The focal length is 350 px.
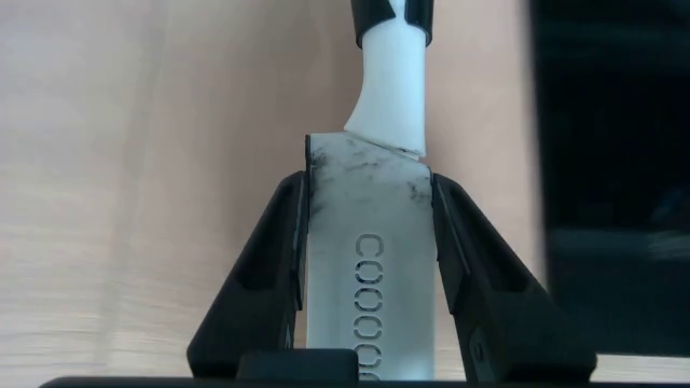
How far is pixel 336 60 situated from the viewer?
8.51 inches

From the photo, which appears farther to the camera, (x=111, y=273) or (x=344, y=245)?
(x=111, y=273)

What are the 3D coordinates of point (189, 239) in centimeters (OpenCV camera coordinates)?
(-8.3, 2.6, 18.9)

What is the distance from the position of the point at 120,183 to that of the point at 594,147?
277 millimetres

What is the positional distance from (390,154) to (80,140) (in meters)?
0.18

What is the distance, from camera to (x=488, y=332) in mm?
75

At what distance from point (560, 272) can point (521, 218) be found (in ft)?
0.12

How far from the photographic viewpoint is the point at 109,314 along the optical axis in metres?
0.18

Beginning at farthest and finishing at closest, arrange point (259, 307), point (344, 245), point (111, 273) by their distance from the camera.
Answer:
point (111, 273)
point (344, 245)
point (259, 307)

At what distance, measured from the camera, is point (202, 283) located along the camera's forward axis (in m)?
0.18

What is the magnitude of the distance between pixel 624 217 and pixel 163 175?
0.876 feet

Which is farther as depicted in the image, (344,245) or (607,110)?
(607,110)

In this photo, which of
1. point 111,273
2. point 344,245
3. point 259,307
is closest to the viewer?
point 259,307

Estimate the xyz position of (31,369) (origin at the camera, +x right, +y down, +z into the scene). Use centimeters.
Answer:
(-15.2, 8.7, 17.0)

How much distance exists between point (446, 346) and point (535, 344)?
0.418ft

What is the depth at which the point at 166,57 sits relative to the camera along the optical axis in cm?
21.1

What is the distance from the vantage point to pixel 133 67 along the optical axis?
0.21 metres

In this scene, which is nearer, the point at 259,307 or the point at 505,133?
the point at 259,307

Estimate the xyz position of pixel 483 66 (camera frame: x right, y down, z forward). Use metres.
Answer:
(0.088, -0.079, 0.221)

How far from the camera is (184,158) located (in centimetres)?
19.8

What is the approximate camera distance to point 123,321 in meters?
0.18

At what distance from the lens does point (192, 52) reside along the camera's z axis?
213mm
